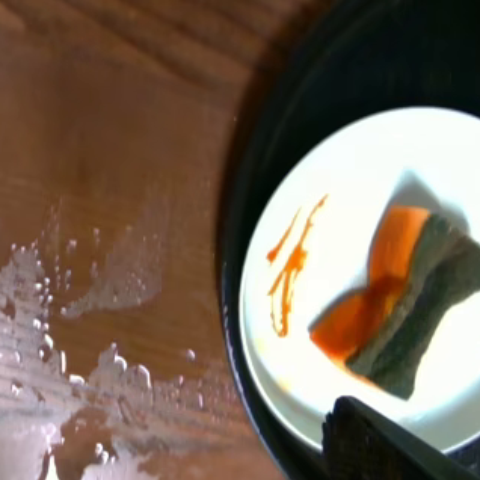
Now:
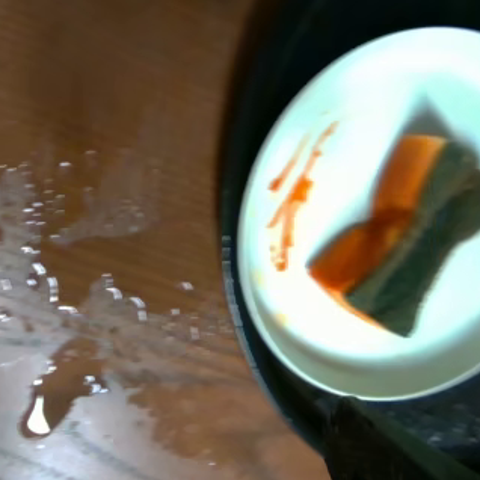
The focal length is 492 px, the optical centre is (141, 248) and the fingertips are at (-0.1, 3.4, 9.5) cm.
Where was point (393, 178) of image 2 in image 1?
[386, 248]
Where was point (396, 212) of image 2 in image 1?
[391, 280]
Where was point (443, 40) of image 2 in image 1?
[424, 120]
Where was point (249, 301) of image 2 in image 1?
[252, 366]
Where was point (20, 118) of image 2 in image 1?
[31, 202]
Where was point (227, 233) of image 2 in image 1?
[226, 302]
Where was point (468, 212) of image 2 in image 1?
[456, 276]
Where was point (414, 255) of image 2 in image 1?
[408, 320]
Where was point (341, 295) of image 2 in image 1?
[342, 361]
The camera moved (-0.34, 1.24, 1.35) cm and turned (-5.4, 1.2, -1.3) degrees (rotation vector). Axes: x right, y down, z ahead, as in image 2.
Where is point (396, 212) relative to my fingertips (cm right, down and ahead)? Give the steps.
Match in image 1: (391, 280)
Lens distortion: small
Without the rotation = (391, 280) rotated by (5.4, -1.2, 1.3) degrees = (377, 239)
Shift in y = 239 − 212 = 27 px
Pixels from centre = 239 − 248 = -9 px
Depth = (focal length × move down − pixels from centre × move ahead) ÷ shift = (492 × 1.24 − (-9) × 1.35) ÷ 27 = (610.08 − (-12.15)) ÷ 27 = 622.23 ÷ 27 = 23.0 cm
Right of the camera = (x − centre x) × depth ÷ focal length = (396 − 141) × 23.0 ÷ 492 = 11.9 cm
Down from the camera = (y − centre y) × depth ÷ focal length = (212 − 248) × 23.0 ÷ 492 = -1.7 cm
From the fingertips = (right, down, depth) − fingertips = (11.9, -1.7, 23.0) − (-0.1, 3.4, 9.5) = (12.0, -5.1, 13.5) cm
Between the fingers? no
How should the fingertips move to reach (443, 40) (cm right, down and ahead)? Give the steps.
Match in image 1: (424, 120)
Lens distortion: small
Without the rotation = (424, 120) rotated by (5.4, -1.2, 1.3) degrees = (422, 78)
Shift in y = 78 − 40 = 38 px
Pixels from centre = 78 − 248 = -170 px
Depth = (focal length × move down − pixels from centre × move ahead) ÷ shift = (492 × 1.24 − (-170) × 1.35) ÷ 38 = (610.08 − (-229.5)) ÷ 38 = 839.58 ÷ 38 = 22.1 cm
Right of the camera ≈ 13.7 cm
Down from the camera ≈ -9.5 cm
From the fingertips = (right, down, depth) − fingertips = (13.7, -9.5, 22.1) − (-0.1, 3.4, 9.5) = (13.8, -12.9, 12.6) cm
Between the fingers? no
